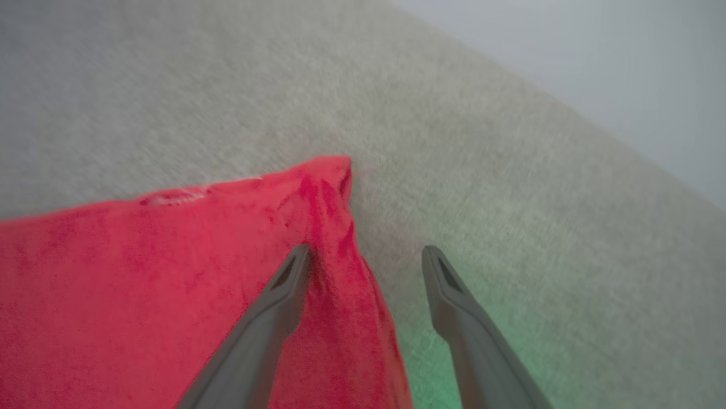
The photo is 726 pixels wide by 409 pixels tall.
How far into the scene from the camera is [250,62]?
0.143m

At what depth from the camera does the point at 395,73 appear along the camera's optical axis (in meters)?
0.146

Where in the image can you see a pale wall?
(595,57)

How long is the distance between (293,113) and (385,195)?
0.198 ft

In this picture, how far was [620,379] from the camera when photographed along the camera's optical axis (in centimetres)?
10.9

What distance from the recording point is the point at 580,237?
12.4 centimetres

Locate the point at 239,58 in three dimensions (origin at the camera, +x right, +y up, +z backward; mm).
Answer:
(-63, 76, -143)

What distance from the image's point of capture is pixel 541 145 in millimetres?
139

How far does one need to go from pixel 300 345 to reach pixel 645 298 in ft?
0.498

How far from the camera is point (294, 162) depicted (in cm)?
12.7

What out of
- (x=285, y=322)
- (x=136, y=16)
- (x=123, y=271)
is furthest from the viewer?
(x=136, y=16)

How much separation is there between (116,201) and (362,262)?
107mm

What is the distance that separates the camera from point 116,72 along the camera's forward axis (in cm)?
13.8

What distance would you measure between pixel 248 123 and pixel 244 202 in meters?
0.041

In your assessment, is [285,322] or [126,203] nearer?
[285,322]

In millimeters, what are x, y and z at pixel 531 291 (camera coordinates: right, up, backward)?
(72, -37, -116)

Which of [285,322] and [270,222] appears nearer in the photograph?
[285,322]

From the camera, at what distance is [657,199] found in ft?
0.445
